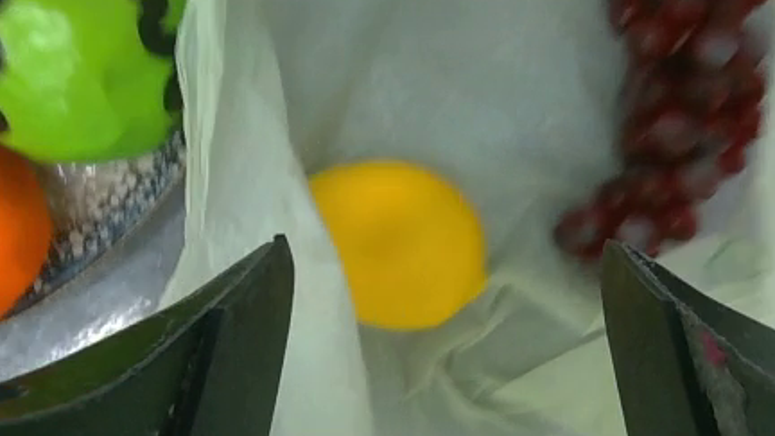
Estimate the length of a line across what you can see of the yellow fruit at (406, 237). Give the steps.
Physical size ≈ 7.0 cm
Endpoints: (378, 161), (439, 324)
Apparent size = √((439 - 378)² + (324 - 161)²) = 174 px
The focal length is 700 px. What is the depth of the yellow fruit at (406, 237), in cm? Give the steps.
Depth = focal length × physical size / apparent size = 700 × 7.0 / 174 = 28.2 cm
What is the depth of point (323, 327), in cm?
19.6
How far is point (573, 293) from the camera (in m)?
0.352
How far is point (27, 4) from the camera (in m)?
0.194
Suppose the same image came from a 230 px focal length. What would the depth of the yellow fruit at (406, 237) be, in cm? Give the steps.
Depth = focal length × physical size / apparent size = 230 × 7.0 / 174 = 9.3 cm
